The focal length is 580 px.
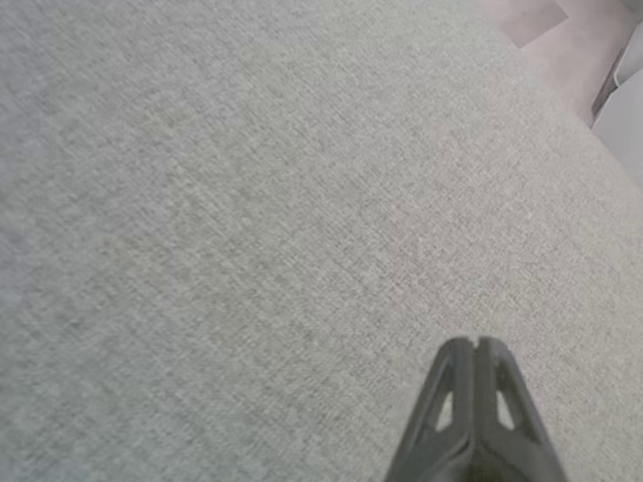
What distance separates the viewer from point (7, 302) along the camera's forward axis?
13.2 centimetres

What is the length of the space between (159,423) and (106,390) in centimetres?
1.2

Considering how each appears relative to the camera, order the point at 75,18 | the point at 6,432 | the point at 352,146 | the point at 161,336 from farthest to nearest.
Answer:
the point at 352,146, the point at 75,18, the point at 161,336, the point at 6,432

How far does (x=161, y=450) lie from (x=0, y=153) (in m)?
0.075

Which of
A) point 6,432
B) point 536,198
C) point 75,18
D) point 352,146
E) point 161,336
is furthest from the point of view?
point 536,198

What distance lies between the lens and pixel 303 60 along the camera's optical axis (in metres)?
0.222

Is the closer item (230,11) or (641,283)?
(230,11)

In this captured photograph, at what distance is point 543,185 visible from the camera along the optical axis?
26.9cm

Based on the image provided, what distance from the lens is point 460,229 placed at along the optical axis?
21.0 centimetres

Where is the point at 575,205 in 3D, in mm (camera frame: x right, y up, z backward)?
(127, 20, -277)

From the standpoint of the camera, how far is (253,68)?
0.672 ft

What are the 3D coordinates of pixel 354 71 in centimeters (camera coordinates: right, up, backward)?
(1.4, 6.5, -23.4)

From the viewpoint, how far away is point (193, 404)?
135 mm

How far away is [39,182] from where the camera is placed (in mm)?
149

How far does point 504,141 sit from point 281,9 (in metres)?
0.112

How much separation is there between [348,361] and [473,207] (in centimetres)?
9.6

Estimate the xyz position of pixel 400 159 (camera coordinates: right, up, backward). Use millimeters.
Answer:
(29, 30, -215)

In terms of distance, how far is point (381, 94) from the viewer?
235mm

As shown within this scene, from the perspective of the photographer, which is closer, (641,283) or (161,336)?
(161,336)

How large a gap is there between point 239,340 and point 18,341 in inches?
1.72

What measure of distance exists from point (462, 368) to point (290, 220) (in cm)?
9.4

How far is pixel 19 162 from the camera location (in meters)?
0.149

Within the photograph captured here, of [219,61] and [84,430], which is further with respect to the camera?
[219,61]
